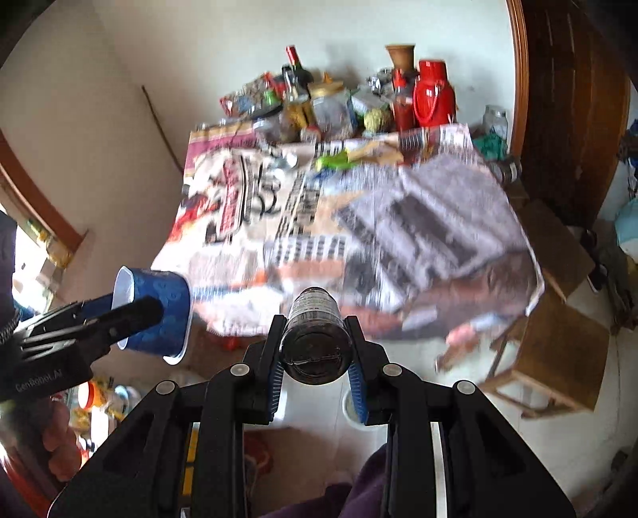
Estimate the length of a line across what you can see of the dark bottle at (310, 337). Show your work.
Actual size ≈ 2.8 cm
Edge pixels: (279, 350), (344, 325)
Apparent size = √((344 - 279)² + (350 - 325)²) = 70 px
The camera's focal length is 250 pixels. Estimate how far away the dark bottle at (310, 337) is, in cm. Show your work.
Depth = focal length × actual size / apparent size = 250 × 2.8 / 70 = 10.0 cm
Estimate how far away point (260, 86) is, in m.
0.711
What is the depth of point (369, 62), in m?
0.601
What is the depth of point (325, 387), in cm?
91.5
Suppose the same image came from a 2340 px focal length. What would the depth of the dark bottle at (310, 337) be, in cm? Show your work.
Depth = focal length × actual size / apparent size = 2340 × 2.8 / 70 = 93.6 cm
